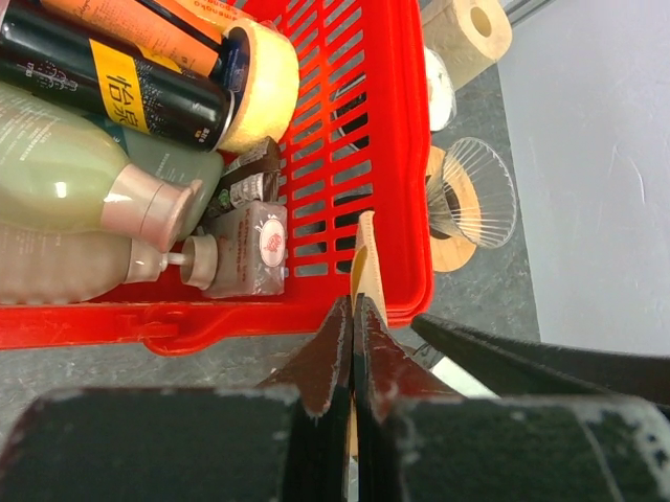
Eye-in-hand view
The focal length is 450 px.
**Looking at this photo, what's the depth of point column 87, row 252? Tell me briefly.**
The camera is separated from point column 87, row 252 by 12.6 in.

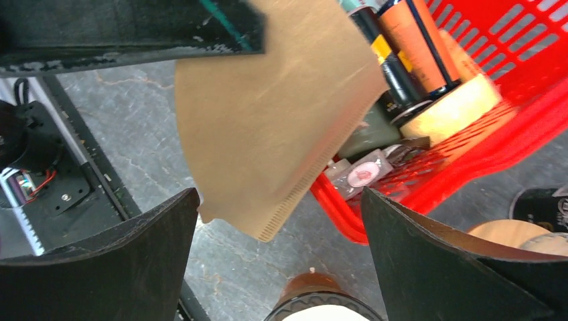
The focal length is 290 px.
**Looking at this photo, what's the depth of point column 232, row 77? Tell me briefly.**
The camera is separated from point column 232, row 77 by 4.3 in.

